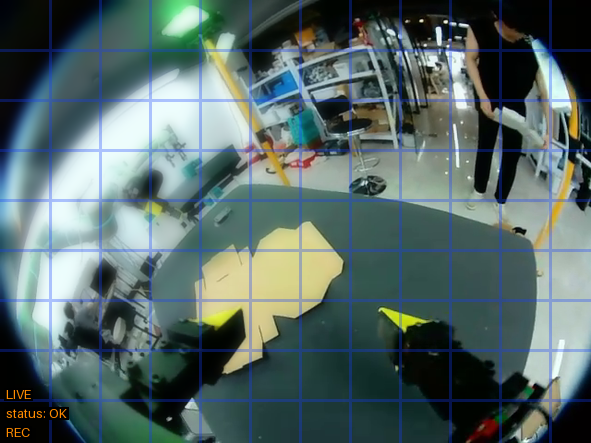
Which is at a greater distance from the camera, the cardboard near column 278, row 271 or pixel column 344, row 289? The cardboard near column 278, row 271
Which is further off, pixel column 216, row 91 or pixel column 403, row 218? Pixel column 216, row 91
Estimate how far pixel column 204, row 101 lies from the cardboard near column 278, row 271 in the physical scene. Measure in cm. 363.6 cm
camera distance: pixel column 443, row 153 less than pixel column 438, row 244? No
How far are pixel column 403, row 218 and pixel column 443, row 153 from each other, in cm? 215.4 cm
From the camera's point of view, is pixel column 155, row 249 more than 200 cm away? Yes
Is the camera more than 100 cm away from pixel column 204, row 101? Yes
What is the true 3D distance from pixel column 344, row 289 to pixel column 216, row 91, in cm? 391.7 cm
